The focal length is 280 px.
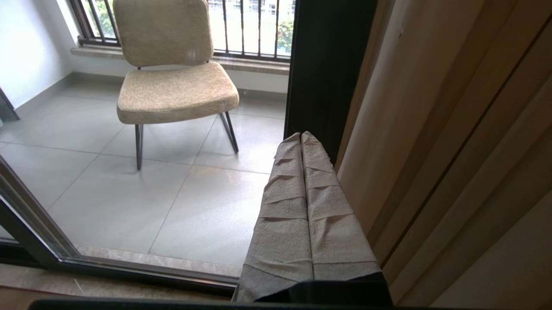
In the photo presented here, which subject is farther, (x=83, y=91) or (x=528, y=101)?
(x=83, y=91)

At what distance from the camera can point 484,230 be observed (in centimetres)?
28.8

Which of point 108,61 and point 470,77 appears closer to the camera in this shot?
point 470,77

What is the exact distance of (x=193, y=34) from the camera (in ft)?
5.719

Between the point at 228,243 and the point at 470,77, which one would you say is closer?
the point at 470,77

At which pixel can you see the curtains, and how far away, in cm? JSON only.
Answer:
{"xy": [431, 142], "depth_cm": 31.0}

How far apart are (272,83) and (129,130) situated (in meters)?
1.077

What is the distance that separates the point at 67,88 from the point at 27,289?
5.640 ft

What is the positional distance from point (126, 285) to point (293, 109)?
109.7 centimetres

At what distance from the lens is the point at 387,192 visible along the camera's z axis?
0.364 metres

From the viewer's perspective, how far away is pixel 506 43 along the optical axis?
0.228 meters

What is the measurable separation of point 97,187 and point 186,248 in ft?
2.200

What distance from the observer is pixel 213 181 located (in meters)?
1.604

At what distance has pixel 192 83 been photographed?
163.8cm

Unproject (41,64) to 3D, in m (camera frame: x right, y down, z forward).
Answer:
(-1.753, -0.709, 2.035)

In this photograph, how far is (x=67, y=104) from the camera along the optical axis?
2.078m

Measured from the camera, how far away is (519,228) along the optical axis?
0.253 m

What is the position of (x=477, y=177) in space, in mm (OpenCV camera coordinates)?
(202, 18, 282)
